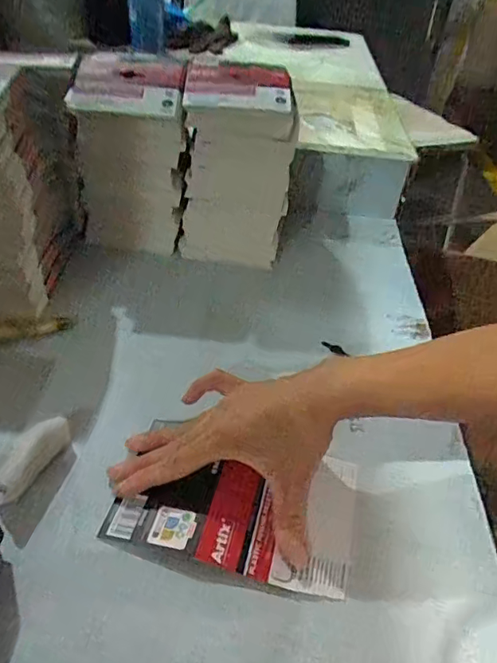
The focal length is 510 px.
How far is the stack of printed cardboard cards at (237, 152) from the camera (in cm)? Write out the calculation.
Edges: (247, 64), (229, 263)
Actual span ≈ 21.4 cm
Span in the image = √((247 - 229)² + (263 - 64)²) = 200 px
Distance from the camera = focal length × actual span / span in the image = 510 × 21.4 / 200 = 54.6 cm
